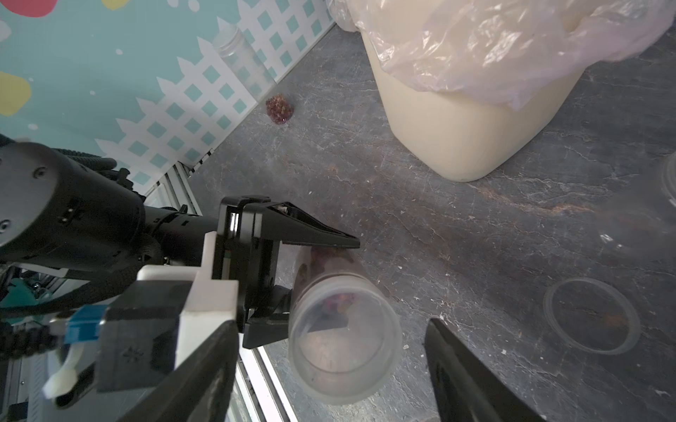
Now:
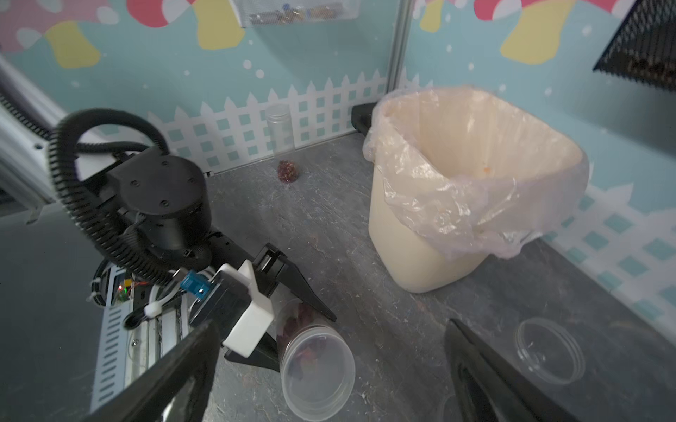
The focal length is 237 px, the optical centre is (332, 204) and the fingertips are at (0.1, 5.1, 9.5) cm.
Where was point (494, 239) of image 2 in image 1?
[601, 29]
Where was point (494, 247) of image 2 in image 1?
[604, 44]
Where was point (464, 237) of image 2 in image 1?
[544, 45]
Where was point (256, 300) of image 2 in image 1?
[191, 304]
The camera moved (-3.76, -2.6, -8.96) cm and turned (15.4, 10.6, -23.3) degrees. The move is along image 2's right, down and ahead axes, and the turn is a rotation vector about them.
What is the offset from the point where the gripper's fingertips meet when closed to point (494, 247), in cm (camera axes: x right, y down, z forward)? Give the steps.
Match in image 1: (604, 44)
Lens distortion: small
With the camera's turn undone = (604, 44) rotated by (-15.4, -10.6, 23.3) degrees = (526, 222)
Parallax in x = 526 - 494 = 32 px
Pixels from centre = 526 - 332 = 194 px
Depth = (focal length × move right - pixels from centre × move ahead) / parallax = (237 × (-3.76) - 194 × (-8.96)) / 32 = (-891.12 - (-1738.24)) / 32 = 847.12 / 32 = 26.5 cm
Right of the camera ≈ 18.2 cm
Down from the camera ≈ 4.5 cm
Offset = (right, down, depth) - fingertips = (18.2, 4.5, 26.5) - (0.1, 5.1, 9.5) = (18.1, -0.6, 17.0) cm
Between the fingers? no
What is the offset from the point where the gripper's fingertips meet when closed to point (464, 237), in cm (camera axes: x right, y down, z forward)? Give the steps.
Match in image 1: (544, 45)
Lens distortion: small, but non-square pixels can throw off triangulation
Depth ≈ 23.1 cm
Right of the camera ≈ 13.0 cm
Down from the camera ≈ 3.0 cm
Offset = (right, down, depth) - fingertips = (13.0, 3.0, 23.1) - (0.1, 5.1, 9.5) = (12.9, -2.1, 13.6) cm
Between the fingers? no
